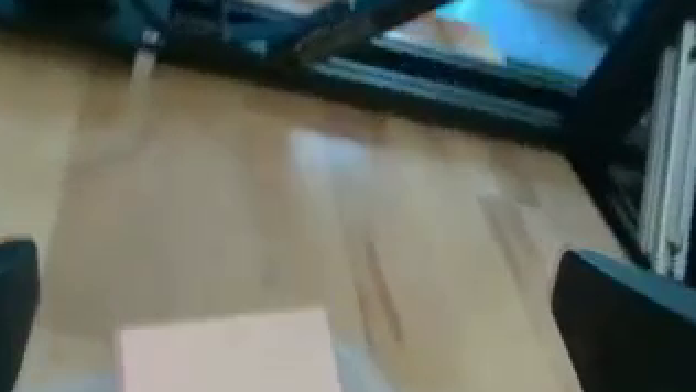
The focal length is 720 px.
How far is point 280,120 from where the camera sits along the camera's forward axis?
42.0 cm

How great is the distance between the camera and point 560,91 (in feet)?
1.734

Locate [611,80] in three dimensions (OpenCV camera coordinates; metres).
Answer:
(0.168, -0.076, 0.492)

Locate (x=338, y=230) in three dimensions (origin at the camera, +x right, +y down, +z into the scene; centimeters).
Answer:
(-0.7, 1.7, 36.7)

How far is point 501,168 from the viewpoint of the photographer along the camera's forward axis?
1.571 feet

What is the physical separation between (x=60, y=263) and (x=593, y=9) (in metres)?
3.397

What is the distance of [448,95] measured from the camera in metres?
0.488

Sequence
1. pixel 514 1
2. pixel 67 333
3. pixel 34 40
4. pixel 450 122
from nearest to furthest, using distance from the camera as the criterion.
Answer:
pixel 67 333 < pixel 34 40 < pixel 450 122 < pixel 514 1

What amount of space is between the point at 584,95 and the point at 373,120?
0.494ft

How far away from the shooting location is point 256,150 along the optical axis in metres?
0.388

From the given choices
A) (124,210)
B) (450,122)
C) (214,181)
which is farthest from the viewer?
(450,122)

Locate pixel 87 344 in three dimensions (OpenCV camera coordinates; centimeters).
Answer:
(-9.8, 5.6, 25.8)

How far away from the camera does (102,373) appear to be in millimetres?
250

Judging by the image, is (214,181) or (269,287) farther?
(214,181)

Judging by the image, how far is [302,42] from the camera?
1.391 feet

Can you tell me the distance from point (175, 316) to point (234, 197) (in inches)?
3.30

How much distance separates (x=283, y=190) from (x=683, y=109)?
256 mm

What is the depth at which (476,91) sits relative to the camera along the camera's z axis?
517mm

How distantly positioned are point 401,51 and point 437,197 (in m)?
0.130

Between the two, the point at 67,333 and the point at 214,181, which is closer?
the point at 67,333

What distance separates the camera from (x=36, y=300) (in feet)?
0.341

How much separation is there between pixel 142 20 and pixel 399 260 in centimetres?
19.6

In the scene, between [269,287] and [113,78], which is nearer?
[269,287]
